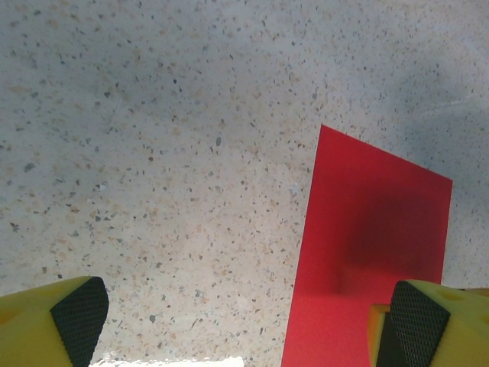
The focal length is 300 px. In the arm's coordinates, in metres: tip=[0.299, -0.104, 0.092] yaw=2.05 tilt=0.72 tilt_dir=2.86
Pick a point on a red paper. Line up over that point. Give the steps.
Red paper: at (377, 217)
Where the gripper would land: (171, 248)
Error right in the image ≈ 0.174 m
Error up in the image ≈ 0.010 m
Image right, in the arm's axes = (cos(yaw), sin(yaw)) = (cos(2.05), sin(2.05)) = (-0.461, 0.887)
Image up, in the arm's axes = (-sin(yaw), cos(yaw)) = (-0.887, -0.461)
Move = error right × image right + error up × image up = 0.174 × (-0.461, 0.887) + 0.010 × (-0.887, -0.461) = (-0.089, 0.150) m
Goal = tip + move = (0.299, -0.104) + (-0.089, 0.150) = (0.210, 0.046) m
Length of the move = √((-0.089)² + 0.150²) = 0.174 m
Lined up before the move (within 0.02 m)? 0.174 ≥ 0.02, so no
